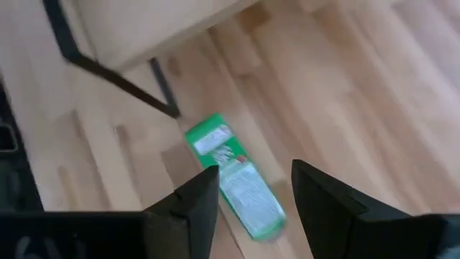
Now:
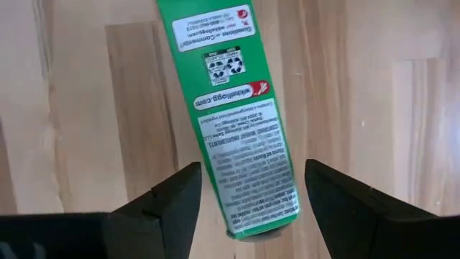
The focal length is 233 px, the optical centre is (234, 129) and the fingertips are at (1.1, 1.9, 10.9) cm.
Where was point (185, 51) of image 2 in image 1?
[204, 154]
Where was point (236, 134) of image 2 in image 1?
[238, 185]
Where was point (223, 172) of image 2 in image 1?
[238, 207]
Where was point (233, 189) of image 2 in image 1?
[246, 214]
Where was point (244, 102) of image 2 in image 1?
[237, 167]
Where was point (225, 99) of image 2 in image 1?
[229, 170]
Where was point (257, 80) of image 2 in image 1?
[240, 156]
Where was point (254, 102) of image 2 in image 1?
[242, 166]
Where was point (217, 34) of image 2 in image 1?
[216, 142]
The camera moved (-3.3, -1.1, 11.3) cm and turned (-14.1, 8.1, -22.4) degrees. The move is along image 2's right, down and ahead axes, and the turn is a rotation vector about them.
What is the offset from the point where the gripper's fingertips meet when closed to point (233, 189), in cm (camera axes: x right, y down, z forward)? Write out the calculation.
Same point in image 1: (246, 214)
Lens distortion: small
Corrected for the turn = (246, 214) rotated by (14.1, -8.1, 22.4) degrees = (193, 147)
Parallax in y = 147 − 189 = -42 px
Pixels from centre = 147 − 129 = 18 px
Depth = (focal length × move down − pixels from centre × move ahead) ÷ parallax = (233 × (-1.1) − 18 × 11.3) ÷ (-42) = (-256.3 − 203.4) ÷ (-42) = -459.7 ÷ (-42) = 10.9 cm
Right of the camera = (x − centre x) × depth ÷ focal length = (233 − 234) × 10.9 ÷ 233 = 0.0 cm
Down from the camera = (y − centre y) × depth ÷ focal length = (189 − 129) × 10.9 ÷ 233 = 2.8 cm
From the fingertips = (right, down, depth) − fingertips = (0.0, 2.8, 10.9) − (1.1, 1.9, 10.9) = (-1.1, 0.9, 0.0) cm
Would the fingertips close on that exact spot? yes
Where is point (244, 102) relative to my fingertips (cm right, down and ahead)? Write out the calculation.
Same point in image 1: (237, 167)
Lens distortion: small
Corrected for the turn = (237, 167) rotated by (14.1, -8.1, 22.4) degrees = (201, 103)
Parallax in x = 201 − 244 = -43 px
Pixels from centre = 201 − 234 = -33 px
Depth = (focal length × move right − pixels from centre × move ahead) ÷ parallax = (233 × (-3.3) − (-33) × 11.3) ÷ (-43) = (-768.9 − (-372.9)) ÷ (-43) = -396 ÷ (-43) = 9.2 cm
Right of the camera = (x − centre x) × depth ÷ focal length = (244 − 234) × 9.2 ÷ 233 = 0.4 cm
Down from the camera = (y − centre y) × depth ÷ focal length = (102 − 129) × 9.2 ÷ 233 = -1.1 cm
From the fingertips = (right, down, depth) − fingertips = (0.4, -1.1, 9.2) − (1.1, 1.9, 10.9) = (-0.7, -3.0, -1.7) cm
Would the fingertips close on that exact spot? no
